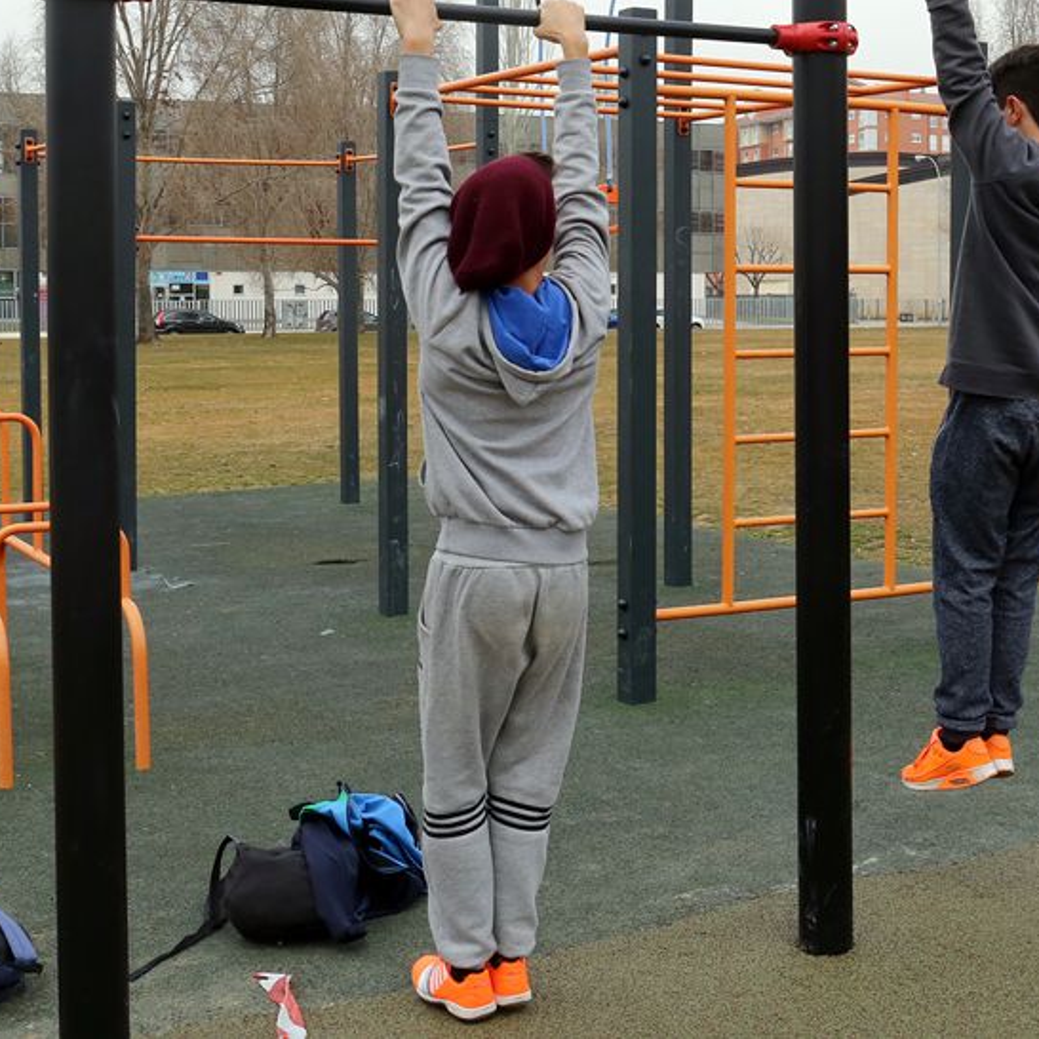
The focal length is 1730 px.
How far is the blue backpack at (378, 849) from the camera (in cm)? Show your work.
Edge pixels: (337, 785), (423, 895)
Actual size ≈ 29.6 cm
Apparent size = √((423 − 337)² + (895 − 785)²) = 140 px
Distance from the camera = focal length × actual size / apparent size = 1730 × 29.6 / 140 = 365.8 cm
